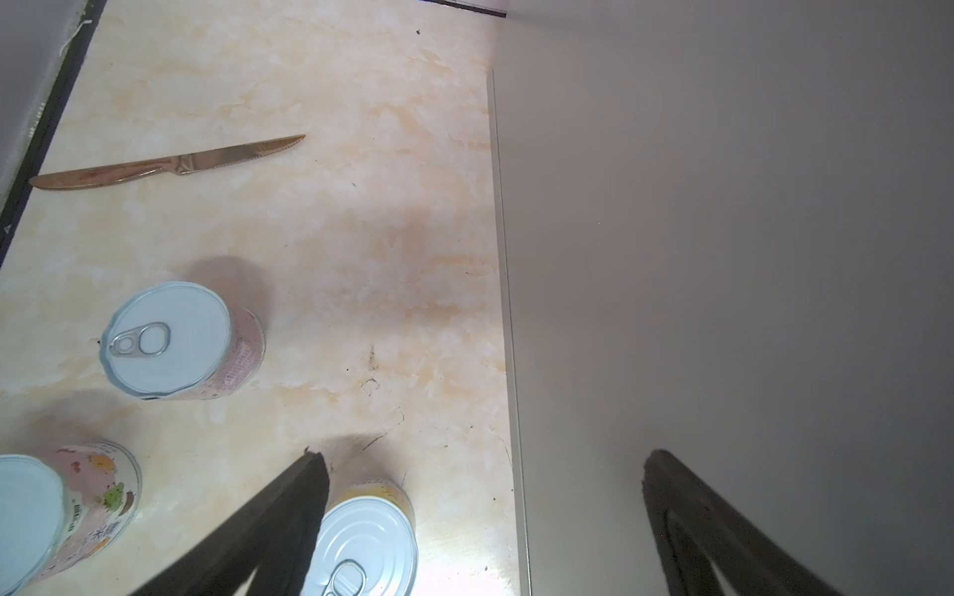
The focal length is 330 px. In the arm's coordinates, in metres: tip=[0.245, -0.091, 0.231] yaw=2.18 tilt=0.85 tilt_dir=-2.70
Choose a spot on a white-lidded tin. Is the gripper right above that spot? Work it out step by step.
White-lidded tin: at (365, 547)
Where the gripper would land: (430, 437)
Error right in the picture: about -0.041 m
Error up in the picture: about -0.058 m
Picture right, in the arm's axes = (cos(yaw), sin(yaw)) = (cos(2.18), sin(2.18)) = (-0.572, 0.820)
Picture up, in the arm's axes = (-sin(yaw), cos(yaw)) = (-0.820, -0.572)
Move = error right * picture right + error up * picture up = -0.041 * (-0.572, 0.820) + (-0.058) * (-0.820, -0.572) = (0.071, 0.000) m
New position = tip + move = (0.245, -0.091) + (0.071, 0.000) = (0.316, -0.091) m
Length of the move = sqrt(0.071^2 + 0.000^2) = 0.071 m
Lined up (within 0.02 m)? 0.071 >= 0.02, so no
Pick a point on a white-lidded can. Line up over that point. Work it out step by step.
White-lidded can: at (180, 348)
Where the gripper would land: (430, 437)
Error right in the picture: about -0.174 m
Error up in the picture: about 0.056 m
Picture right, in the arm's axes = (cos(yaw), sin(yaw)) = (cos(2.18), sin(2.18)) = (-0.572, 0.820)
Picture up, in the arm's axes = (-sin(yaw), cos(yaw)) = (-0.820, -0.572)
Move = error right * picture right + error up * picture up = -0.174 * (-0.572, 0.820) + 0.056 * (-0.820, -0.572) = (0.054, -0.175) m
New position = tip + move = (0.245, -0.091) + (0.054, -0.175) = (0.299, -0.266) m
Length of the move = sqrt(0.054^2 + (-0.175)^2) = 0.183 m
Lined up already (within 0.02 m)? 0.183 >= 0.02, so no
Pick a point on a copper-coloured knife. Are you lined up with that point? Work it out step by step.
Copper-coloured knife: at (194, 162)
Where the gripper would land: (430, 437)
Error right in the picture: about -0.239 m
Error up in the picture: about 0.232 m
Picture right, in the arm's axes = (cos(yaw), sin(yaw)) = (cos(2.18), sin(2.18)) = (-0.572, 0.820)
Picture up, in the arm's axes = (-sin(yaw), cos(yaw)) = (-0.820, -0.572)
Move = error right * picture right + error up * picture up = -0.239 * (-0.572, 0.820) + 0.232 * (-0.820, -0.572) = (-0.054, -0.329) m
New position = tip + move = (0.245, -0.091) + (-0.054, -0.329) = (0.191, -0.420) m
Length of the move = sqrt((-0.054)^2 + (-0.329)^2) = 0.333 m
Lined up (within 0.02 m)? 0.333 >= 0.02, so no
